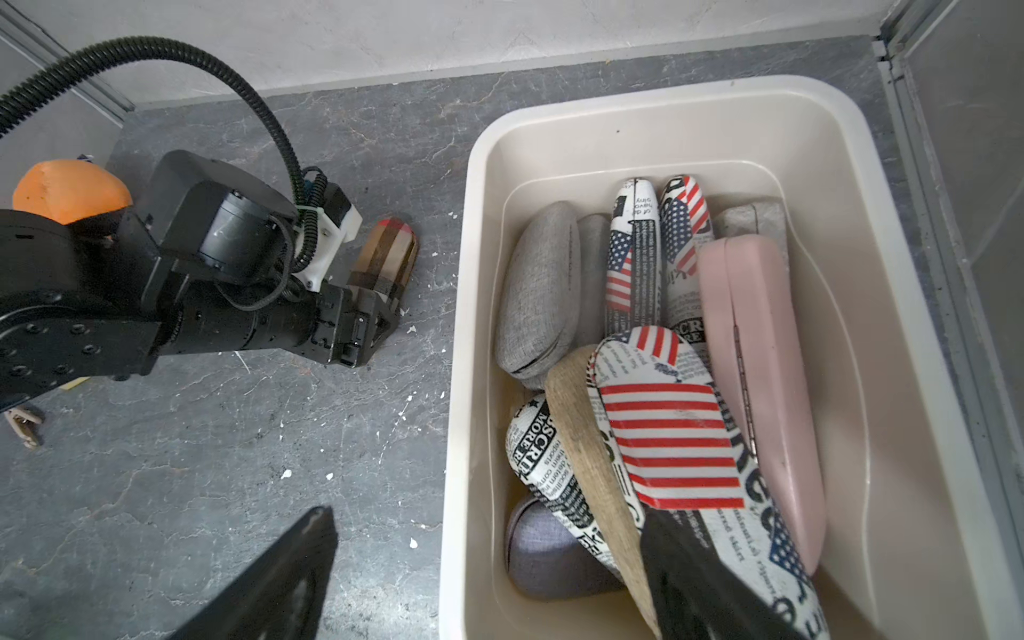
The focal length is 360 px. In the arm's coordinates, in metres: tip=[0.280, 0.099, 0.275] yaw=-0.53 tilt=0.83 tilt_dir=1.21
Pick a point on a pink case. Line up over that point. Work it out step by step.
Pink case: pixel (741, 268)
Where the gripper would land: (533, 488)
Error right in the image ≈ 0.113 m
Error up in the image ≈ 0.102 m
Image right, in the arm's axes = (cos(yaw), sin(yaw)) = (cos(-0.53), sin(-0.53)) = (0.863, -0.506)
Image up, in the arm's axes = (-sin(yaw), cos(yaw)) = (0.506, 0.863)
Move = error right * image right + error up * image up = 0.113 * (0.863, -0.506) + 0.102 * (0.506, 0.863) = (0.149, 0.031) m
Target = tip + move = (0.280, 0.099) + (0.149, 0.031) = (0.429, 0.130) m
Length of the move = sqrt(0.149^2 + 0.031^2) = 0.152 m
Lined up before moving (within 0.02 m)? 0.152 >= 0.02, so no
